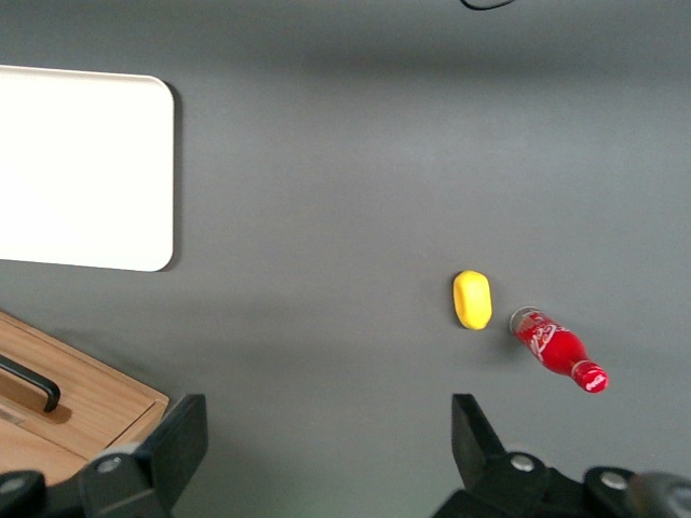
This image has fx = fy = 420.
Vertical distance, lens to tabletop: 22.7 inches.
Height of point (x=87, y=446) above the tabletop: 6.4 inches.
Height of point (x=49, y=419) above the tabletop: 5.9 inches.
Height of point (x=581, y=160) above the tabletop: 0.0 inches.
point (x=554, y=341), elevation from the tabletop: 4.7 inches.
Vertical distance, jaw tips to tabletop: 17.0 inches.
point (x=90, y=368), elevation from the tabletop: 2.0 inches.
